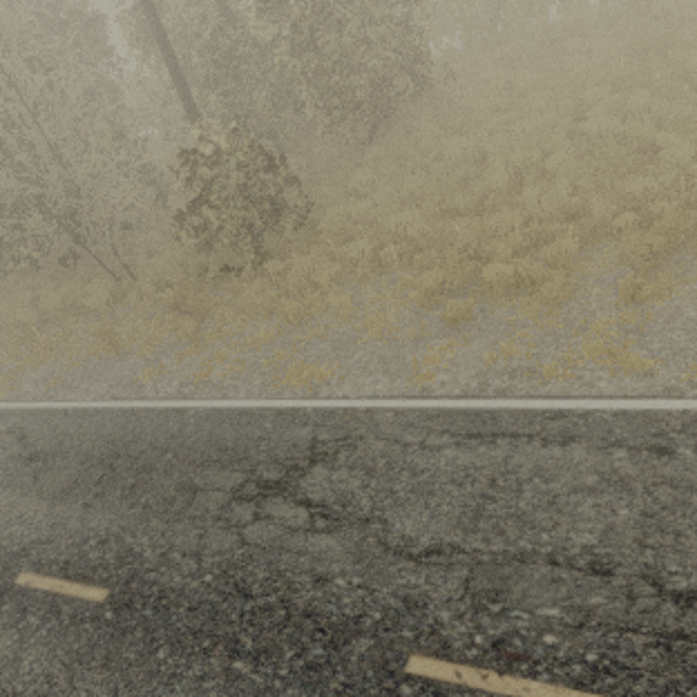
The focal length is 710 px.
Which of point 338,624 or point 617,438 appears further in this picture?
point 617,438

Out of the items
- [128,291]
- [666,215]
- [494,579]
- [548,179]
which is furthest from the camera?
[128,291]

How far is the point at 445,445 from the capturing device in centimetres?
855

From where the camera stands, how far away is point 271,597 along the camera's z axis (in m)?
7.43

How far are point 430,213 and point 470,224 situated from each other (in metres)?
1.23

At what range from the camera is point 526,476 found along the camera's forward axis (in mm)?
7727

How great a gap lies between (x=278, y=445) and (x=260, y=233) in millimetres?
6358

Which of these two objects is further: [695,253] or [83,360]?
[83,360]

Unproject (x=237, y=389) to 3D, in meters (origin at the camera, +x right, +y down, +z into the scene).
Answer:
(-1.81, 0.72, 11.43)

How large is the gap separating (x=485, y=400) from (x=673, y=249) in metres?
3.64

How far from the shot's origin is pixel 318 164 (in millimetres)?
17831

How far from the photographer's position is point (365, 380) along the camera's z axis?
10471mm

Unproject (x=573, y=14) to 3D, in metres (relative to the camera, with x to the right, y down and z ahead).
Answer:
(5.07, -7.48, 18.53)

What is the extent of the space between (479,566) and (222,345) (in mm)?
7226

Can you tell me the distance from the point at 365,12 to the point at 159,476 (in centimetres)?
1114

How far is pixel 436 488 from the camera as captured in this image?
8000 mm

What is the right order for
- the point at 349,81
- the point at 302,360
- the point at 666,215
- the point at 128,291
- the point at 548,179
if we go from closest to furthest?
the point at 666,215
the point at 302,360
the point at 548,179
the point at 349,81
the point at 128,291

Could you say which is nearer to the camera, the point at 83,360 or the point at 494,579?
the point at 494,579

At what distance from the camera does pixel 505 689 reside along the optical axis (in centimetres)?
580

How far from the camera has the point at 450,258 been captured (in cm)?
1133

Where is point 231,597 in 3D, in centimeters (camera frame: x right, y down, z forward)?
(-132, 281, 760)

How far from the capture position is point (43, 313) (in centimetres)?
1731

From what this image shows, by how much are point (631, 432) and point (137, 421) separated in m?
7.41
